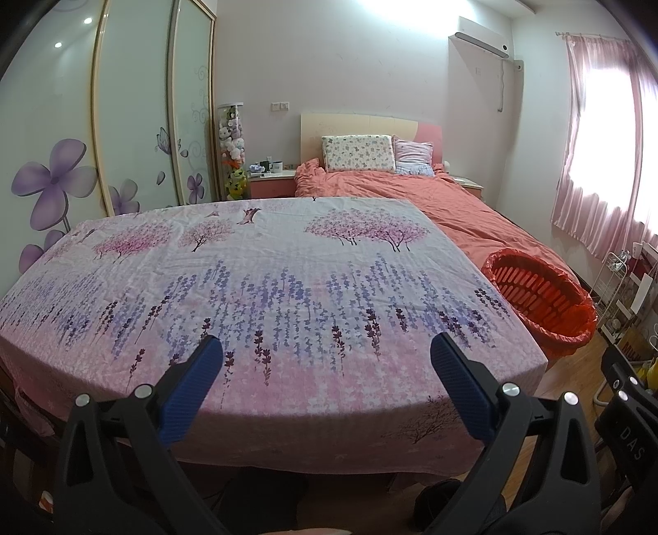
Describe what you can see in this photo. A bedroom has a bed with coral-coloured bedding and pillows, and a large pink and purple floral cloth is spread out in front of it. A red plastic basket sits to the right near a window with pink curtains, and tall sliding doors with purple flowers are on the left. An air conditioner is mounted high on the wall, and open gripper jaws show at the bottom.
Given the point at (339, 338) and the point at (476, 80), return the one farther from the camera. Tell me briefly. the point at (476, 80)
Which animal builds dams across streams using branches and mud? Beavers build dams across streams using branches and mud.
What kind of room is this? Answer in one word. Bedroom
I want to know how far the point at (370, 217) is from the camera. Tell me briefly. 56.3cm.
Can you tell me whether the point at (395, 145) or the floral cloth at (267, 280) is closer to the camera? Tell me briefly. The floral cloth at (267, 280).
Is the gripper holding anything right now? No, its jaws are open and nothing is held between them.
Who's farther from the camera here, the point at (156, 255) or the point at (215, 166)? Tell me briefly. It would be the point at (215, 166).
